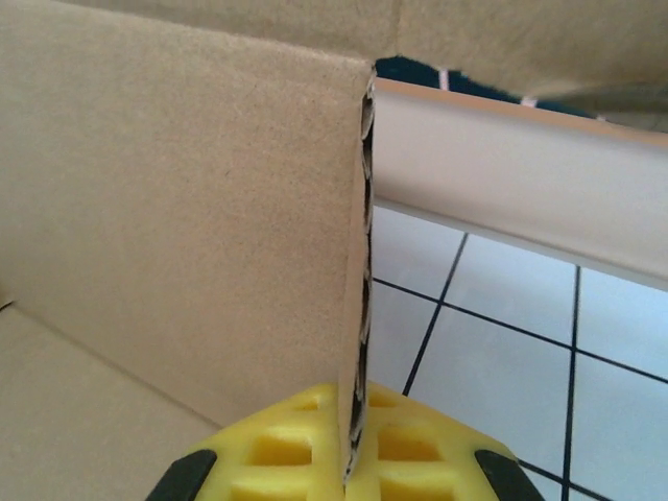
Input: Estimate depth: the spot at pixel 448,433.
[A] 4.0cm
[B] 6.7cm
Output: [B]
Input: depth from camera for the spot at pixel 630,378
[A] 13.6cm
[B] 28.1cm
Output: [B]
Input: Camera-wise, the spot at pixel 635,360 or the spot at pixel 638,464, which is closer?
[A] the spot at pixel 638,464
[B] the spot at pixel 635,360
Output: [A]
